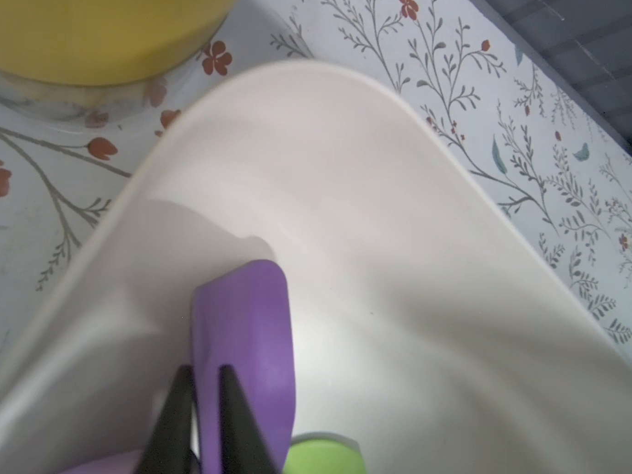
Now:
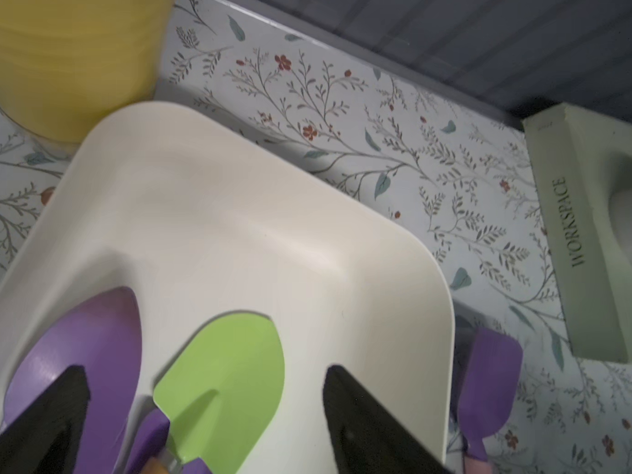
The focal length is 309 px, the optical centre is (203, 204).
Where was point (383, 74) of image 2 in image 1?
[525, 57]
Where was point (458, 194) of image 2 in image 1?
[578, 248]
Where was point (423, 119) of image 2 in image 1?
[558, 136]
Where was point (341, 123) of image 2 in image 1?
[467, 122]
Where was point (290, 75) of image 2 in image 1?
[414, 29]
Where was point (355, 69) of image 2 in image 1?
[494, 42]
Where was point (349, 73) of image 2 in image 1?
[487, 45]
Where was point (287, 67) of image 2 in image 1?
[412, 14]
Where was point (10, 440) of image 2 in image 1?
on the gripper
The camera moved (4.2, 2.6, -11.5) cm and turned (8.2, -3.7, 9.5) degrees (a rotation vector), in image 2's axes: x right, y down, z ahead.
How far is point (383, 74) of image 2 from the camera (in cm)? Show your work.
Match in image 1: (525, 57)
Lens distortion: small, but non-square pixels can throw off triangulation
Depth by eye: about 35.7 cm
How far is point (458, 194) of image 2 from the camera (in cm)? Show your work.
Match in image 1: (578, 248)
Lens distortion: small
With the camera's turn undone = (578, 248) rotated by (-8.2, 3.7, -9.5) degrees = (645, 228)
Parallax in x = 645 - 458 = 187 px
Pixels from centre = 645 - 203 = 442 px
Depth = (focal length * move right - pixels from centre * move ahead) / parallax = (309 * 4.2 - 442 * (-11.5)) / 187 = (1297.8 - (-5083)) / 187 = 6380.8 / 187 = 34.1 cm
